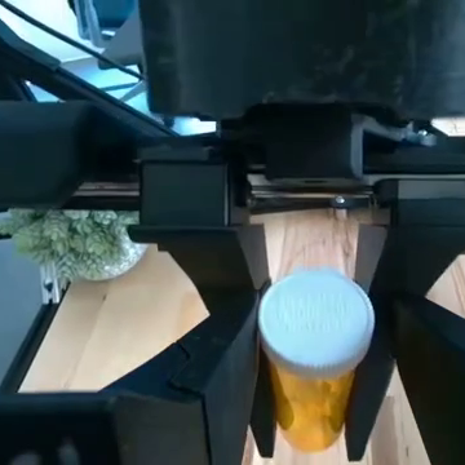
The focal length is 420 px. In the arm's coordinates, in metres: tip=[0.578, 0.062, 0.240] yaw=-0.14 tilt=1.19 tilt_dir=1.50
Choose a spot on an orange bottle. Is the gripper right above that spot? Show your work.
Orange bottle: pixel (315, 318)
Spot straight below the gripper: (332, 303)
Offset right in the picture ~ -0.003 m
Offset up in the picture ~ -0.012 m
Picture right, in the arm's axes = (cos(yaw), sin(yaw)) = (cos(-0.14), sin(-0.14)) = (0.990, -0.140)
Picture up, in the arm's axes = (-sin(yaw), cos(yaw)) = (0.140, 0.990)
Move = offset right * picture right + offset up * picture up = -0.003 * (0.990, -0.140) + (-0.012) * (0.140, 0.990) = (-0.005, -0.011) m
New position = tip + move = (0.578, 0.062) + (-0.005, -0.011) = (0.573, 0.051) m
Length of the move = sqrt((-0.005)**2 + (-0.011)**2) = 0.012 m
Lined up (within 0.02 m)? 0.012 < 0.02, so yes
